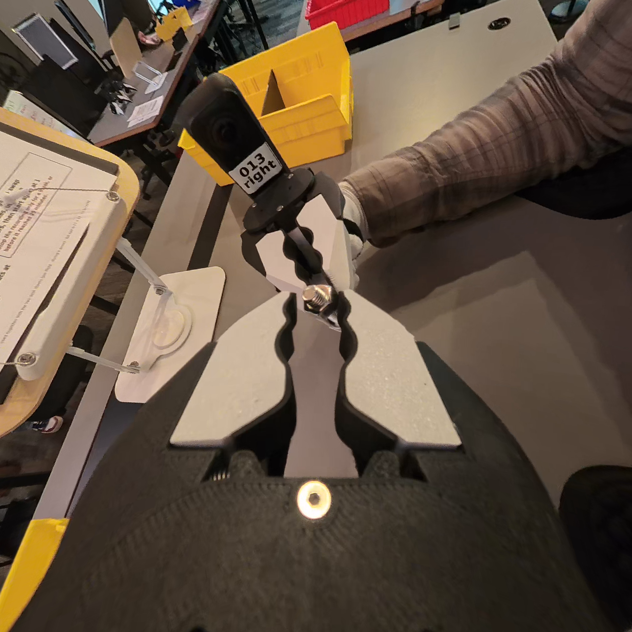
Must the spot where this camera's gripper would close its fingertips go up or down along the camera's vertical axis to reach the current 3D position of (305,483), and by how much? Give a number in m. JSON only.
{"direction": "down", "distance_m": 0.043}

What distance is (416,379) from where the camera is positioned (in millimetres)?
78

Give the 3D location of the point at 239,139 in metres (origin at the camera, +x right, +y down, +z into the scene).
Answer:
(-0.057, -0.132, 0.198)

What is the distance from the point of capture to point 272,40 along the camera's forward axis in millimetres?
3370

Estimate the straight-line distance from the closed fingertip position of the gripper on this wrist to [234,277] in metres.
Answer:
0.332

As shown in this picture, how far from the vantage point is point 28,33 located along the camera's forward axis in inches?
86.70

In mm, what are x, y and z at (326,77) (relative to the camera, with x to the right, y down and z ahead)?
(21, -472, 525)

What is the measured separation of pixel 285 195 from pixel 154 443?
20.4 cm

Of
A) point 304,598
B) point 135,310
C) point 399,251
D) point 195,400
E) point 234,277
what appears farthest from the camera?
point 135,310

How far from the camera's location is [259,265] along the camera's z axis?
199 mm

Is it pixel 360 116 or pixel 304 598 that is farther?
pixel 360 116

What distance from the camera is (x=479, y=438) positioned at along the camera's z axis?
0.063 meters

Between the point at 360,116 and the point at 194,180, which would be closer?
the point at 360,116

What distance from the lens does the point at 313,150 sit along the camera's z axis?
0.467 meters

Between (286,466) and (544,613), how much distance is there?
11.68 inches

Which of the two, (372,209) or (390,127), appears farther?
(390,127)

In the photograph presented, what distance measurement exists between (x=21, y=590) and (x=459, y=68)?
88.5 cm

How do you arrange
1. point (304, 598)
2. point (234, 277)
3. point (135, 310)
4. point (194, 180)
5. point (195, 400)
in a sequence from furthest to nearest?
point (194, 180), point (135, 310), point (234, 277), point (195, 400), point (304, 598)

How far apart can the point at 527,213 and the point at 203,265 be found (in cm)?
48.7

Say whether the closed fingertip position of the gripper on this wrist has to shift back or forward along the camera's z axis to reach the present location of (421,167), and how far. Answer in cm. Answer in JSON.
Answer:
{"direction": "forward", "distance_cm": 12.7}

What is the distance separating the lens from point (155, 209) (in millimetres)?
2749

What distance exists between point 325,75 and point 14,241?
1.884 ft

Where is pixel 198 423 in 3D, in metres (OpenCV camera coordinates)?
(-0.029, 0.027, 0.066)

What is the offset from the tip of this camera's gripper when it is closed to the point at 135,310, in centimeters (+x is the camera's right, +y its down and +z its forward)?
(-33.3, 0.1, 34.5)

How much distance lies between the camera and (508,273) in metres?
0.304

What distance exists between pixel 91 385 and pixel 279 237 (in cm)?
46.5

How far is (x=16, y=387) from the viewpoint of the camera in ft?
0.772
